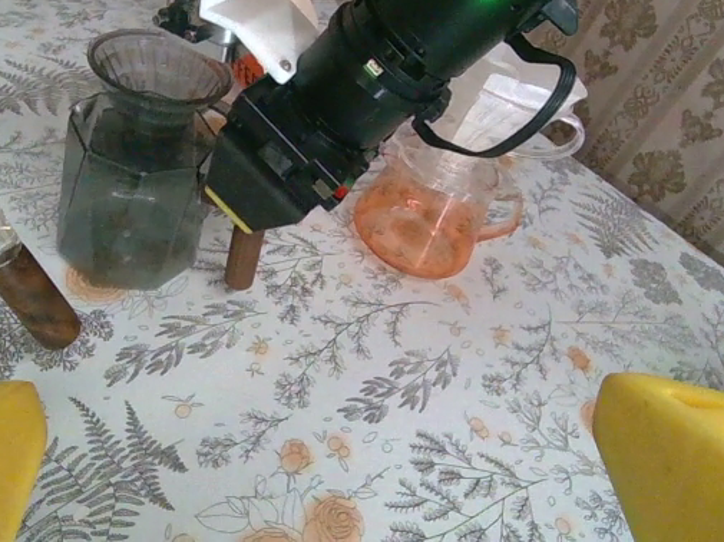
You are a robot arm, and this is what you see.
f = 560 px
The depth of the brown wooden handle at (244, 258) is 358 millimeters.
Laterally, the brown wooden handle at (244, 258) lies away from the gripper tips by 44 millimeters to the left.
